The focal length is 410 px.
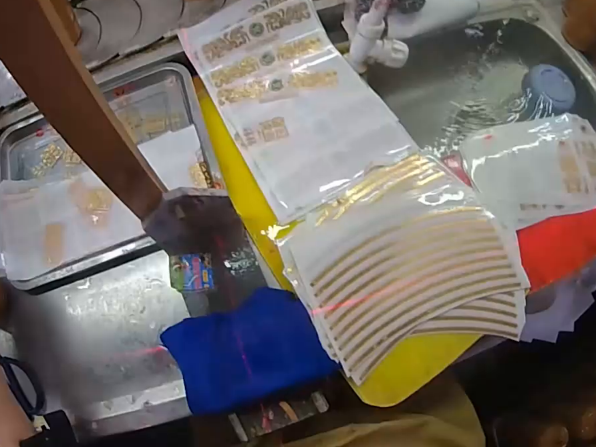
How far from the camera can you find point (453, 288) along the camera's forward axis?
0.453 metres

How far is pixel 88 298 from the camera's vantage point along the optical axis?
479 mm

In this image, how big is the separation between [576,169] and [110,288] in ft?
2.186

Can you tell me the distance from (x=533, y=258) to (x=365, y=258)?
0.222 metres

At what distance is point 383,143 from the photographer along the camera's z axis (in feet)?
1.694

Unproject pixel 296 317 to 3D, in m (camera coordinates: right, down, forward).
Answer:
(-0.003, 0.101, 0.434)

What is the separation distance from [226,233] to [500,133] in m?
0.410

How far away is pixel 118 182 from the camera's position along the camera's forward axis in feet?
1.073

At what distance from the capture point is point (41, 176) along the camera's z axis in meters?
0.519

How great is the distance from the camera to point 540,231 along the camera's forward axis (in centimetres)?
47.7

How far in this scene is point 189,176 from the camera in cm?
51.5

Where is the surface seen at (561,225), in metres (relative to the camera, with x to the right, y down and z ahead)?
(0.358, 0.015, 0.480)

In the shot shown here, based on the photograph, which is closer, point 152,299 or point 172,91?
point 152,299

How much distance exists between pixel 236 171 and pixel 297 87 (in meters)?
0.147

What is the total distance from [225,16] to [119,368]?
1.641ft

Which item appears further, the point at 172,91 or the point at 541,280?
the point at 172,91

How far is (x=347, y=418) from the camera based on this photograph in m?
0.481

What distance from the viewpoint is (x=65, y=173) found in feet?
1.713

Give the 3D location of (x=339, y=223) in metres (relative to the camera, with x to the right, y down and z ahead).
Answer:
(0.048, 0.001, 0.475)

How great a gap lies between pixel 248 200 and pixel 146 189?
161 millimetres
